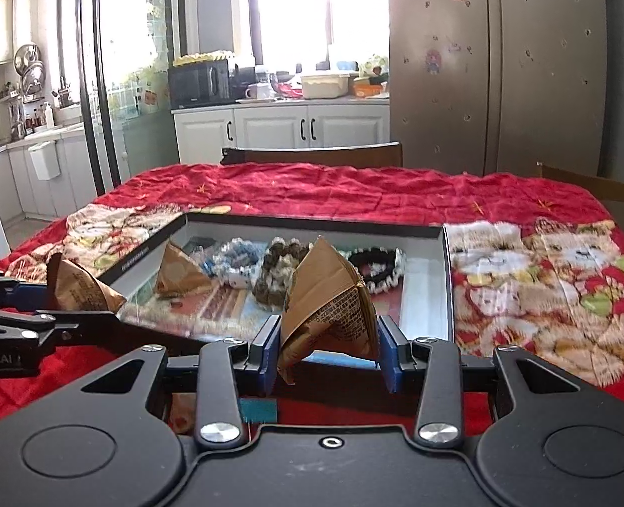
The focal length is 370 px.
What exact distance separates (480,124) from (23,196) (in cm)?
382.8

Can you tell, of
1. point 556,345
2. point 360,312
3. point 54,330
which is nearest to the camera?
point 360,312

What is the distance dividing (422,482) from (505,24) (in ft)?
5.019

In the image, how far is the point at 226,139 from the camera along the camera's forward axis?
2.074 metres

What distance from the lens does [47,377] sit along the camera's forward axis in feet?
0.822

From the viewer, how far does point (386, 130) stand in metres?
1.775

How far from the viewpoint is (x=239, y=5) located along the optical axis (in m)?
2.037

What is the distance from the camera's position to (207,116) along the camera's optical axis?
6.699 ft

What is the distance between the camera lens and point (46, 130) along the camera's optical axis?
2.749 m

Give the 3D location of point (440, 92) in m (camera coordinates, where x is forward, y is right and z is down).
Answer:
(1.288, 0.495, -0.619)

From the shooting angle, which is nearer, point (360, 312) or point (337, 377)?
point (360, 312)

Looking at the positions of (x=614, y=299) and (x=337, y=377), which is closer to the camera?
(x=337, y=377)

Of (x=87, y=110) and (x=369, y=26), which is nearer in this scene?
(x=87, y=110)

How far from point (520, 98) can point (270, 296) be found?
135.5cm

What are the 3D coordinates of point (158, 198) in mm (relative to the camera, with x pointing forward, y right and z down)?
(632, -279, -97)

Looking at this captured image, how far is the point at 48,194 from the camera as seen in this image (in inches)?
103.30

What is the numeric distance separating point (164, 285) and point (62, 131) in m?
2.797

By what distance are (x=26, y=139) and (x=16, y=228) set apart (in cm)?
84.0

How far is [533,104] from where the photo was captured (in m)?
1.175

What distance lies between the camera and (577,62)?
3.385 feet

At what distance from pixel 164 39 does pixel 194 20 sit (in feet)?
0.869

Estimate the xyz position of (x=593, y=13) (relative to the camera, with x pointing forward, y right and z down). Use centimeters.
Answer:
(90.3, 108.7, -92.0)

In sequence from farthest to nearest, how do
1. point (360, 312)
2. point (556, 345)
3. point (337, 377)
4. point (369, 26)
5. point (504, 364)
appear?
point (369, 26), point (556, 345), point (337, 377), point (360, 312), point (504, 364)
